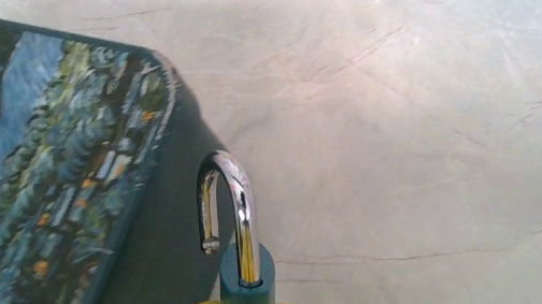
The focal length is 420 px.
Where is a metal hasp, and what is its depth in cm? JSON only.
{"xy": [246, 265], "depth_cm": 7.7}
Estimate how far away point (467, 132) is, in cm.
14.7
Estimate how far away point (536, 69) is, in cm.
14.8
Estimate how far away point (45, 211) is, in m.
0.088
